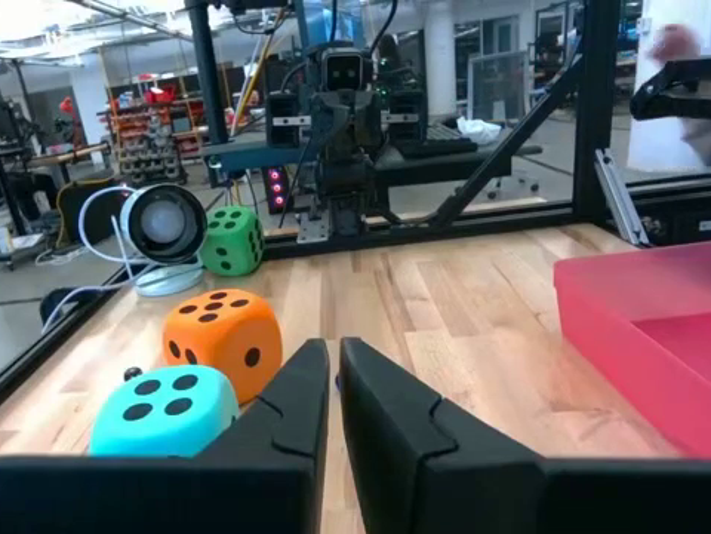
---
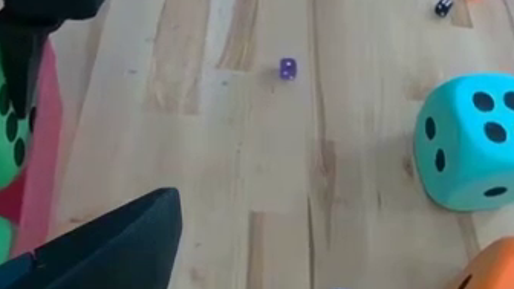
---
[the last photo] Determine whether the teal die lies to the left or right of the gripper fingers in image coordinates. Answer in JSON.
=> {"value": "right"}
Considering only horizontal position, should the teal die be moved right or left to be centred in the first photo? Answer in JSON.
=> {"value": "right"}
